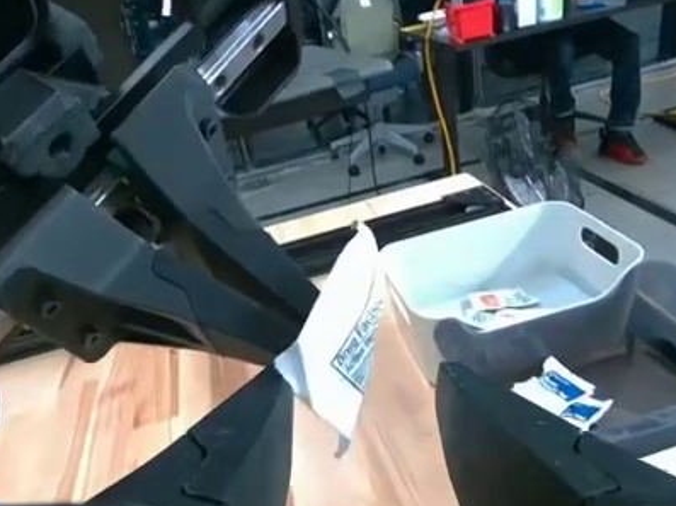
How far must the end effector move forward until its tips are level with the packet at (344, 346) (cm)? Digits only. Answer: 0.8
